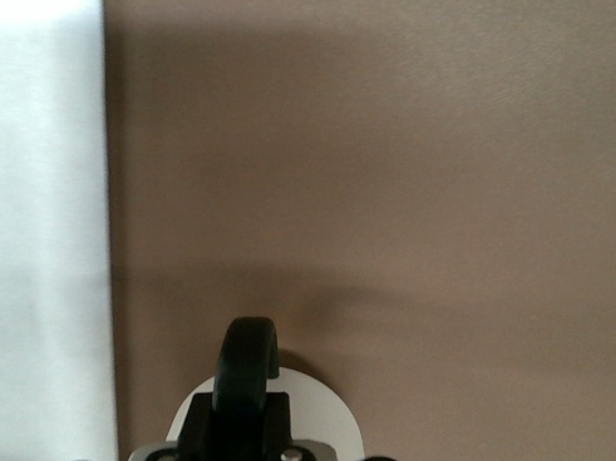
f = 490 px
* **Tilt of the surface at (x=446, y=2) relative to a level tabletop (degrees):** 0 degrees
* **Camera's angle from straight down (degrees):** 19 degrees
